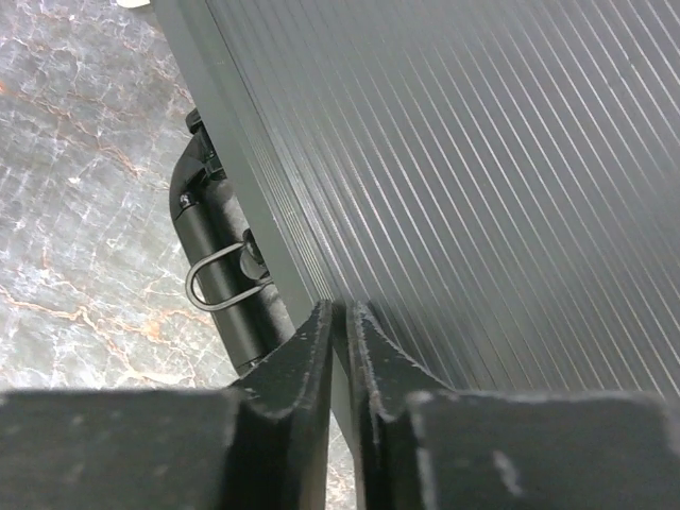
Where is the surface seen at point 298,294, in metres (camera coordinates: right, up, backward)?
(-0.014, -0.014, -0.159)

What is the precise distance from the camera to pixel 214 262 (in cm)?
24.0

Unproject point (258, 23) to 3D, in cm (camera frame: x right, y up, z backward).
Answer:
(-3.0, 8.5, -16.9)

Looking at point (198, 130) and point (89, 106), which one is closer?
point (198, 130)

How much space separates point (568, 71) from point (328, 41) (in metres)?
0.084

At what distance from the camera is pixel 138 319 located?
10.51 inches

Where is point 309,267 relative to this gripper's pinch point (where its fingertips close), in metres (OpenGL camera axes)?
(-0.010, 0.013, -0.008)

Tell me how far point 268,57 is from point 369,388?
134 millimetres

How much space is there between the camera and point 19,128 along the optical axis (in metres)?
0.289

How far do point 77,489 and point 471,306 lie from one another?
0.133m

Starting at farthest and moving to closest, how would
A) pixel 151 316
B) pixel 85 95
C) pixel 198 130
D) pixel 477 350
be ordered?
pixel 85 95 → pixel 151 316 → pixel 198 130 → pixel 477 350

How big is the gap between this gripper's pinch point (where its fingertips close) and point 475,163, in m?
0.067

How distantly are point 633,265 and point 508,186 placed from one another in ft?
0.153

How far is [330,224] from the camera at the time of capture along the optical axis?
15.7cm

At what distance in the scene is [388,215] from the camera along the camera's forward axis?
156mm

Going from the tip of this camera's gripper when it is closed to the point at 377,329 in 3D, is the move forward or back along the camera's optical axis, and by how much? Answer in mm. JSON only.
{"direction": "back", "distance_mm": 35}

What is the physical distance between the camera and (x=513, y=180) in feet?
0.500

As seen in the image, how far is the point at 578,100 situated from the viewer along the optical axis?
153 mm

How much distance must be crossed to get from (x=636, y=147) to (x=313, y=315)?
0.119 meters

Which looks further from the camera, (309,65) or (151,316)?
(151,316)

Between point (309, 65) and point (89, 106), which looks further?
point (89, 106)

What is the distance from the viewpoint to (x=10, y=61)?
295 millimetres

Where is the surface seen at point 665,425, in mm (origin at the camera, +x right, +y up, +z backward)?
(23, -12, -32)

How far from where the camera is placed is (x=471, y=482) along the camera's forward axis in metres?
0.030

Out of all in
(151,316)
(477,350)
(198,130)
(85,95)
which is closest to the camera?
(477,350)

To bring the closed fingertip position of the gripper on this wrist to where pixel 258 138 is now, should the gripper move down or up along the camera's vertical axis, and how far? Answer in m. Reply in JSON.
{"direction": "up", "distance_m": 0.059}
